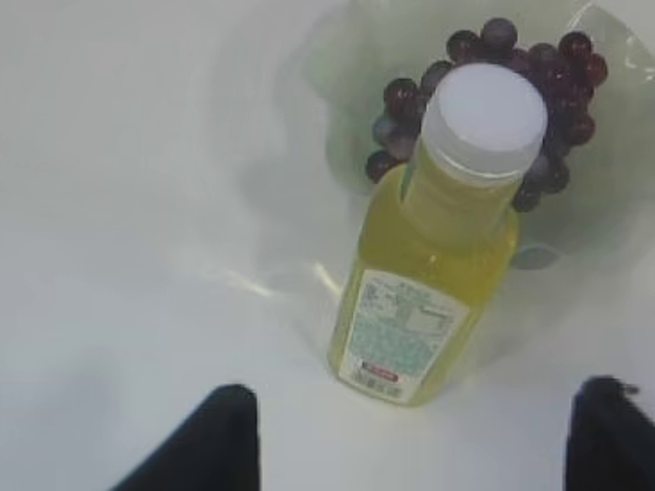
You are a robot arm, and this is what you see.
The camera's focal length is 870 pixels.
Query: Tell the distance of the fingers tips to the white cap.
[A] 63 centimeters [B] 41 centimeters [C] 27 centimeters [D] 18 centimeters
Result: D
Query: Figure out the distance from the fingertips to the bottle.
[A] 20 centimeters [B] 11 centimeters [C] 6 centimeters
Result: A
